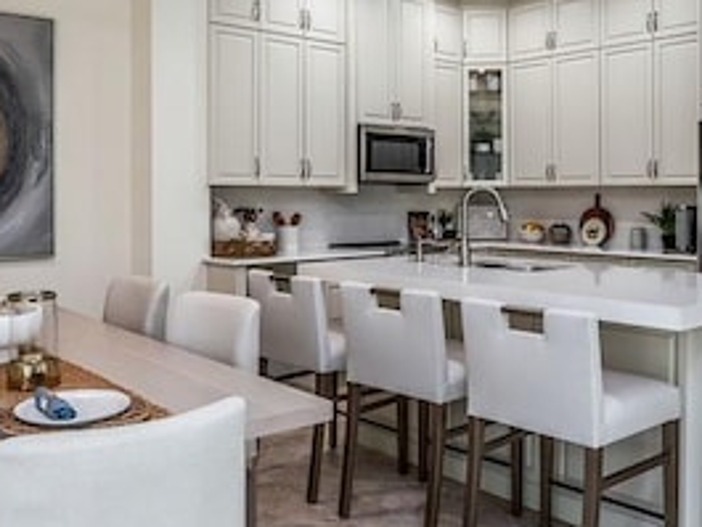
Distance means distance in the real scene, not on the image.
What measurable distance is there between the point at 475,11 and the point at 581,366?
13.9 ft

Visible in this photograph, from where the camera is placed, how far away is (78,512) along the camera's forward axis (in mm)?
1104

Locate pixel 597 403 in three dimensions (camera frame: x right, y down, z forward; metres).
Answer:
(0.67, 0.38, 2.25)

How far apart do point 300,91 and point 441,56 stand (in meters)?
1.33

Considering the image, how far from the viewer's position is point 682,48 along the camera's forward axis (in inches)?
194

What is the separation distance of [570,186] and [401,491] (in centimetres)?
312

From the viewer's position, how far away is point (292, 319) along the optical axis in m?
3.25

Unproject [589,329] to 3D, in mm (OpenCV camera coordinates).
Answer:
(648, 177, 2222)

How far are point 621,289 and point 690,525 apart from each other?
785 mm

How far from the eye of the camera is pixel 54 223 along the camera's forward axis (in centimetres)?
411

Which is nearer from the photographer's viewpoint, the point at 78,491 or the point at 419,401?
the point at 78,491

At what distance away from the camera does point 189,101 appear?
4.40 metres

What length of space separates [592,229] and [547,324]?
3620 millimetres

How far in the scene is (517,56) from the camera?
5.80 meters

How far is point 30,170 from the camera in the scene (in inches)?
157

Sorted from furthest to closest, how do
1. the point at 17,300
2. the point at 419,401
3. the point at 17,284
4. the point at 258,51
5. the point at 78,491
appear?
1. the point at 258,51
2. the point at 17,284
3. the point at 419,401
4. the point at 17,300
5. the point at 78,491

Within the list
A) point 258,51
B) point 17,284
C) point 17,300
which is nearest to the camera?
point 17,300

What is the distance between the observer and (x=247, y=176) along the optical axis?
4.73 m

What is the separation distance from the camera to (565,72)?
5.53m

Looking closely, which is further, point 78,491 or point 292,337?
point 292,337

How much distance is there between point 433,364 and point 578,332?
1.90 ft

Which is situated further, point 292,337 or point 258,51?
point 258,51

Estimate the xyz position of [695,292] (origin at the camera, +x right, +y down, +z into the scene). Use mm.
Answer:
(1108, 89, 2634)
